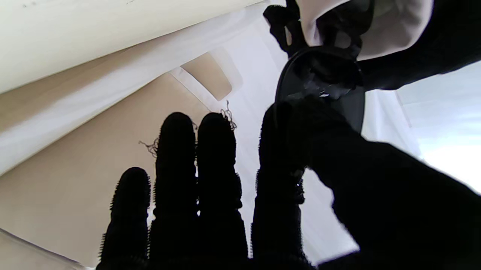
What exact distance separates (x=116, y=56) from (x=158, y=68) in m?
0.080

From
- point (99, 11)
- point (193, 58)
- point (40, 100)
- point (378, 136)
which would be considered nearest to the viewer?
point (99, 11)

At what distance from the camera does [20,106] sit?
1.073 ft

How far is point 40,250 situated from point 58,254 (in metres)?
0.024

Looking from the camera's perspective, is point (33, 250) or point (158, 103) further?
point (158, 103)

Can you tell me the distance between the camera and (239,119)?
55.4 cm

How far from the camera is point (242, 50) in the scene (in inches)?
23.08

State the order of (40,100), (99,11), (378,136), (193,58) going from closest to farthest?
(99,11) → (40,100) → (193,58) → (378,136)

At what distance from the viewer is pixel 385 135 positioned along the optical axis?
82.8 centimetres

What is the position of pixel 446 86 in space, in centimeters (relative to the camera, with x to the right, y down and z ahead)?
(94.4, -21.3, 88.8)

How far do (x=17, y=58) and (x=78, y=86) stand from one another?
0.111 m

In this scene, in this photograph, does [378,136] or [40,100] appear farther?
[378,136]

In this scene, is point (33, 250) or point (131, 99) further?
point (131, 99)

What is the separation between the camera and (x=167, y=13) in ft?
1.243

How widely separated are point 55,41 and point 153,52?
0.189 metres

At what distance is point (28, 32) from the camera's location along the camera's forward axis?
9.04 inches

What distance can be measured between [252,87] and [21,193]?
20.69 inches

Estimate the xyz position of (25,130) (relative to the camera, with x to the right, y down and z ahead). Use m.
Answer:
(-0.329, -0.006, 0.323)

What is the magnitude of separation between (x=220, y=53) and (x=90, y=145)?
0.374 m

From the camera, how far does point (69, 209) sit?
0.334 meters

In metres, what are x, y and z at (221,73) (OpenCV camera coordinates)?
(-0.027, -0.162, 0.542)

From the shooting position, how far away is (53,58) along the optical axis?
0.307 metres

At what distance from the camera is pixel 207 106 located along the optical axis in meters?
0.492
